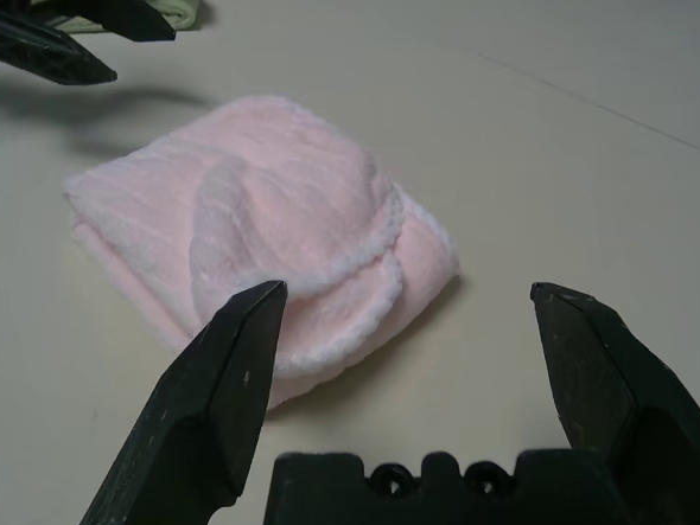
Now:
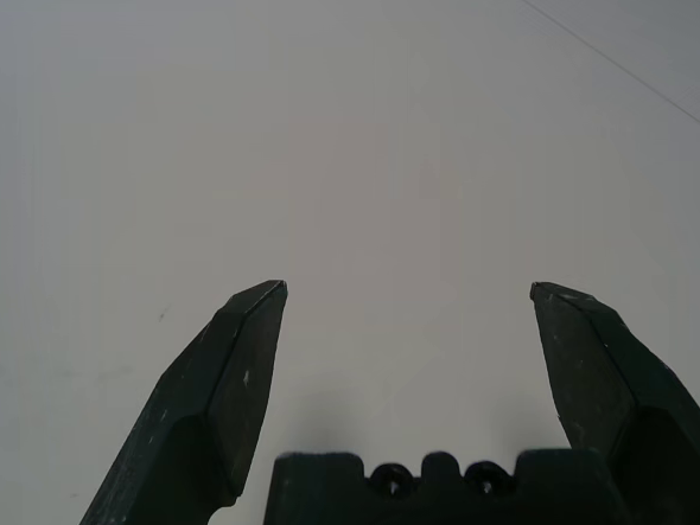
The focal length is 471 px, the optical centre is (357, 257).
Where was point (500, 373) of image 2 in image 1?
[465, 411]
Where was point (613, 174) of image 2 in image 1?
[535, 183]
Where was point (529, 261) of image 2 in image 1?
[472, 287]
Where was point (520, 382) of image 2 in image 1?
[487, 414]
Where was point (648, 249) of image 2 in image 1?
[583, 247]
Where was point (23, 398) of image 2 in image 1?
out of view
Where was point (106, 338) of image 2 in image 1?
[44, 483]
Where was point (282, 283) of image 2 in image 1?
on the gripper
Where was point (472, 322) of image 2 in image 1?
[428, 365]
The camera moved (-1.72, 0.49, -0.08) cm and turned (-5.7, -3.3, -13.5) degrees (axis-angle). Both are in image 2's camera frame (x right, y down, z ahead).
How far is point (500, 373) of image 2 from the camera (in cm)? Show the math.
Match in image 1: (465, 411)
Lens distortion: small
With the camera's turn undone = (465, 411) rotated by (5.7, 3.3, 13.5) degrees = (457, 386)
Shift in x = 457 - 500 = -43 px
Pixels from centre = 457 - 357 = 100 px
Depth = (focal length · move right - pixels from centre · move ahead) / shift = (471 · (-1.72) - 100 · (-0.08)) / (-43) = (-810.12 - (-8)) / (-43) = -802.12 / (-43) = 18.7 cm
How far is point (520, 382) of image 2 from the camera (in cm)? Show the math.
Match in image 1: (487, 414)
Lens distortion: small
With the camera's turn undone = (487, 414) rotated by (5.7, 3.3, 13.5) degrees = (477, 394)
Shift in x = 477 - 520 = -43 px
Pixels from centre = 477 - 357 = 120 px
Depth = (focal length · move right - pixels from centre · move ahead) / shift = (471 · (-1.72) - 120 · (-0.08)) / (-43) = (-810.12 - (-9.6)) / (-43) = -800.52 / (-43) = 18.6 cm
